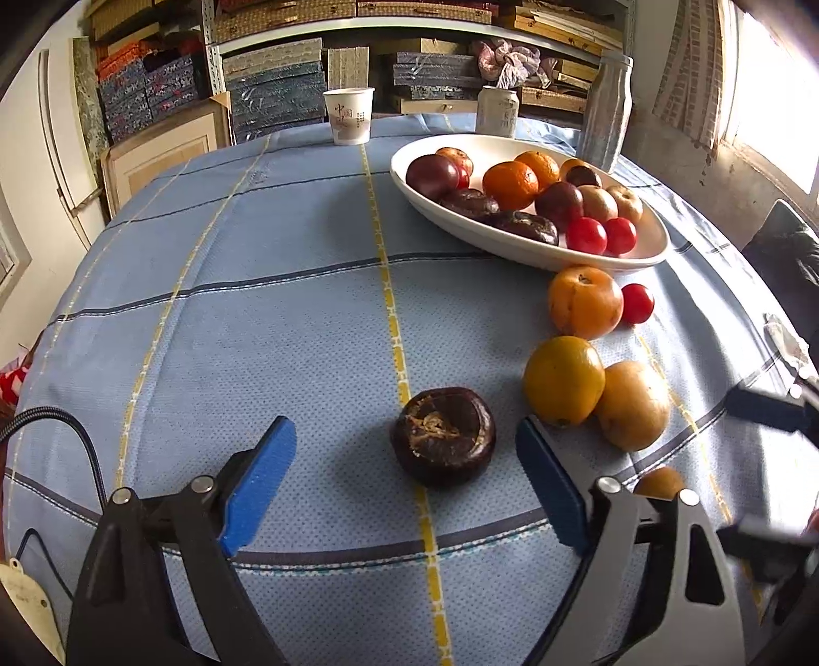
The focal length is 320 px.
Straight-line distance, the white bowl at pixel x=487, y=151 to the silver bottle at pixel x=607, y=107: 24.2 centimeters.
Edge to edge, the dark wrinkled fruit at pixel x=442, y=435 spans 3.8 centimeters.
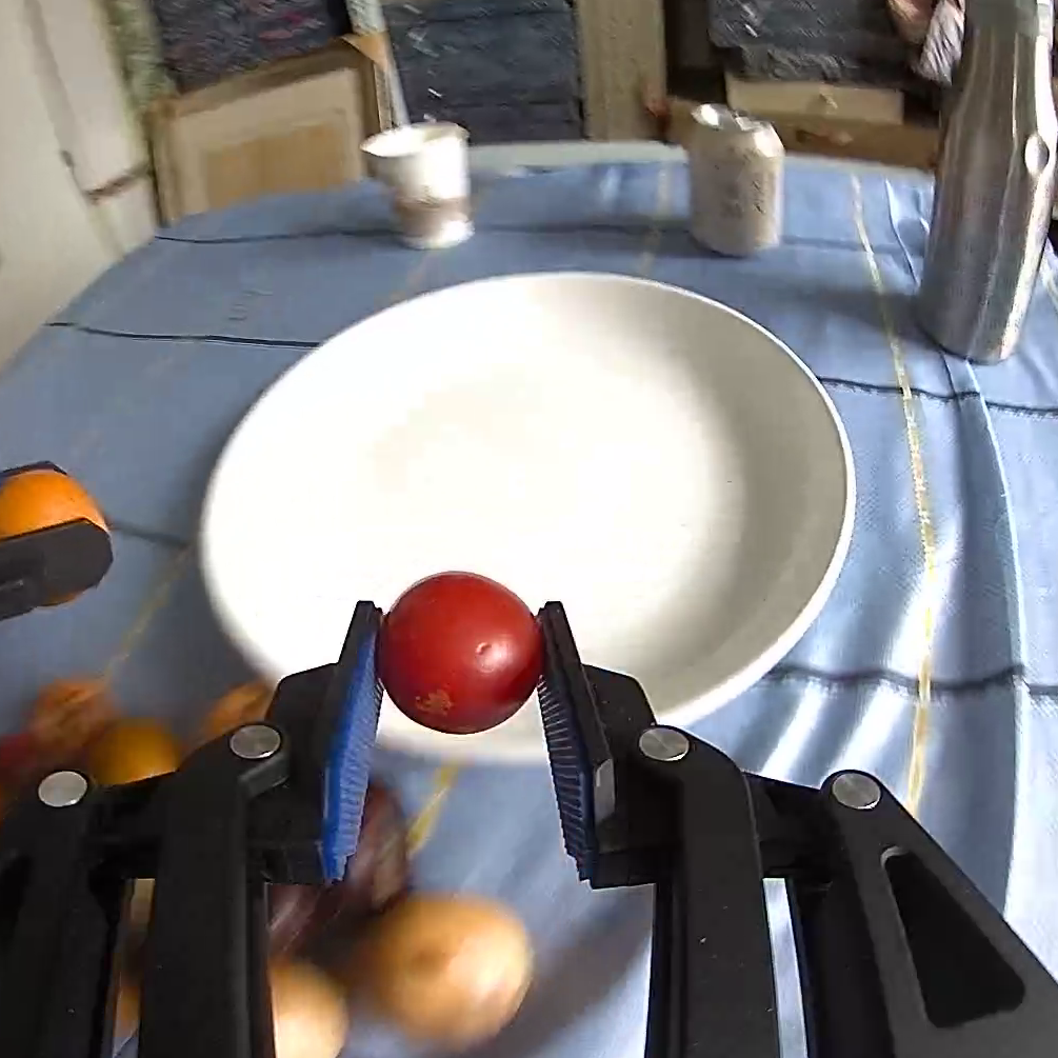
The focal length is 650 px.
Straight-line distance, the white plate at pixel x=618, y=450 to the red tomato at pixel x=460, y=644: 19.0 centimeters.
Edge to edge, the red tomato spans 2.8 centimeters.
